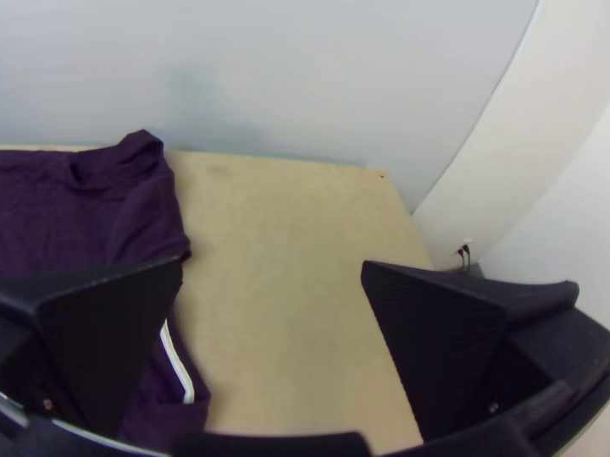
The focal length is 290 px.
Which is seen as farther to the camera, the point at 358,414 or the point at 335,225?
the point at 335,225

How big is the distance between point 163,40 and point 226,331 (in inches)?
15.20

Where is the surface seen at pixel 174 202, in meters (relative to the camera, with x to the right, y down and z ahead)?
(-0.161, -0.030, 0.332)

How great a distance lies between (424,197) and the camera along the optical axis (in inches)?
31.62

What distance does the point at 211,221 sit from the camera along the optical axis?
0.35m

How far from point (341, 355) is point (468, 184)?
29.25 inches

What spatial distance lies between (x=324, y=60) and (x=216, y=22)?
17.9 cm

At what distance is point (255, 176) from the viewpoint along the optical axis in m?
0.42

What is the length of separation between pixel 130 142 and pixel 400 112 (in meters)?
0.49

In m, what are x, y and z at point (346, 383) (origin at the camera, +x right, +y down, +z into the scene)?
(0.048, 0.169, 0.282)

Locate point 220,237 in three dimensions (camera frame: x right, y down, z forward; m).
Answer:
(-0.102, 0.012, 0.344)

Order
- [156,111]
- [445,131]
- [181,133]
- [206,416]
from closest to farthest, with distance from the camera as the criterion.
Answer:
1. [206,416]
2. [156,111]
3. [181,133]
4. [445,131]

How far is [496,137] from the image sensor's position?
0.66 meters

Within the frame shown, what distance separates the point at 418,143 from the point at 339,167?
0.794 feet

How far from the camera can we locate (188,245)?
0.30 m

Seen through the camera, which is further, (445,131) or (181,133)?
(445,131)

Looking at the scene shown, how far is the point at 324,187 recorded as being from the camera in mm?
453

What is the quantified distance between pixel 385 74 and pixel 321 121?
147 millimetres

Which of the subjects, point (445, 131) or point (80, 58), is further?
point (445, 131)

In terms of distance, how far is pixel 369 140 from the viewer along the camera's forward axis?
567 millimetres

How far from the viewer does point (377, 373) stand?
11.74 inches

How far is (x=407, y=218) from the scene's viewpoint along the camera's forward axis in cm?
47.0

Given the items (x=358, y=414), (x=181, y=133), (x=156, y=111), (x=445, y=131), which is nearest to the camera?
(x=358, y=414)
